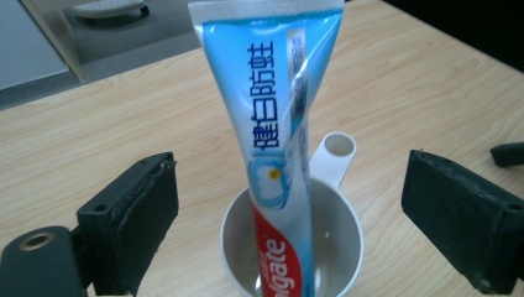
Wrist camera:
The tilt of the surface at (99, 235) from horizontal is 52 deg.
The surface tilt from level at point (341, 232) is 79 deg.
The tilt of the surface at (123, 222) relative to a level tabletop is 83 deg.
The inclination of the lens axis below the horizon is 53 deg.
